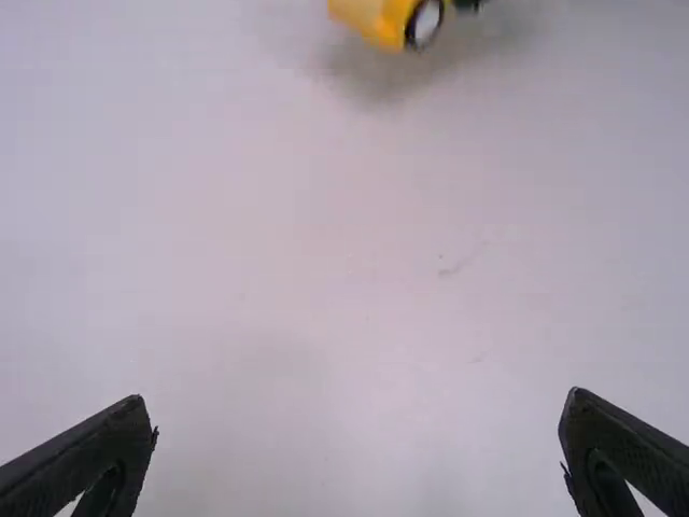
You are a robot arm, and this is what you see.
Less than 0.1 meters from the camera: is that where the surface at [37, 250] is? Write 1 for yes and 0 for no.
0
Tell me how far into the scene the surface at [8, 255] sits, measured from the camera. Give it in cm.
18.9 centimeters.
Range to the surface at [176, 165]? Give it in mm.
219 millimeters.
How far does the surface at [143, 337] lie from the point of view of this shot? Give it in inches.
6.8 inches.
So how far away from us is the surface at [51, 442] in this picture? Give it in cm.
7.1 centimeters.
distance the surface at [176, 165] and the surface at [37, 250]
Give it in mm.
75 millimeters.
